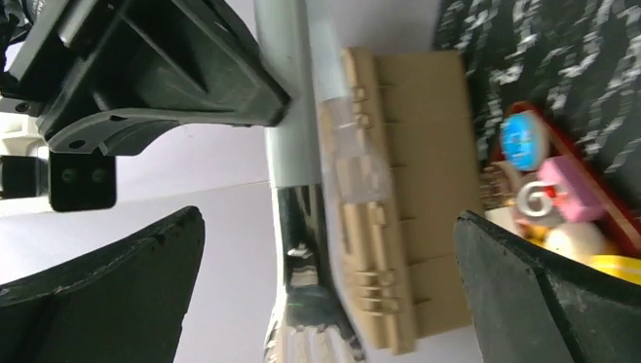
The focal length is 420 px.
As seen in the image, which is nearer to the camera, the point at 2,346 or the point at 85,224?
the point at 2,346

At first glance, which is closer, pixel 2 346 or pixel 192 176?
pixel 2 346

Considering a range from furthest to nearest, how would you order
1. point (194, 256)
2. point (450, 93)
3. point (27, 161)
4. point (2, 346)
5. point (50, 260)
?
point (50, 260) → point (450, 93) → point (27, 161) → point (194, 256) → point (2, 346)

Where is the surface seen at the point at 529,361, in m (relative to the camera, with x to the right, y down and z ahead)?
(0.046, 0.040, 0.092)

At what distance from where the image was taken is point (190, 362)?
79.1 centimetres

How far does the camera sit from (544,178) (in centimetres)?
42.7

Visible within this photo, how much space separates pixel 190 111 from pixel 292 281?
80mm

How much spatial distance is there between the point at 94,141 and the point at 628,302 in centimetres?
21.7

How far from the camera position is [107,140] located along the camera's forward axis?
0.705ft

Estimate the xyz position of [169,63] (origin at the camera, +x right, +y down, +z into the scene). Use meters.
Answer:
(-0.064, -0.050, 0.178)

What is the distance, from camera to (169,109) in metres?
0.18

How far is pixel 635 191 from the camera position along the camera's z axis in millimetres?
357

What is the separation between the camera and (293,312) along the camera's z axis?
16.0cm

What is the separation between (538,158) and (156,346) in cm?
44.8

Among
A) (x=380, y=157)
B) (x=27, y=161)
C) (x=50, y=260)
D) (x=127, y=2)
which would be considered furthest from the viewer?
(x=50, y=260)

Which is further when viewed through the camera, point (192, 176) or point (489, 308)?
point (192, 176)

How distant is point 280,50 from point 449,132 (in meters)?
0.50

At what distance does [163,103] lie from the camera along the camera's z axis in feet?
0.60

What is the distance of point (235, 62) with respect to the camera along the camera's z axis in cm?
16.2

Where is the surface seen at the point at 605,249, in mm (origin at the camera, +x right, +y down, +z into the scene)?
(268, 64, 385)

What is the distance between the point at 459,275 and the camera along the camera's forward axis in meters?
0.61

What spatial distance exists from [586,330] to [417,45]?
776mm

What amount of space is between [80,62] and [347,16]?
600mm
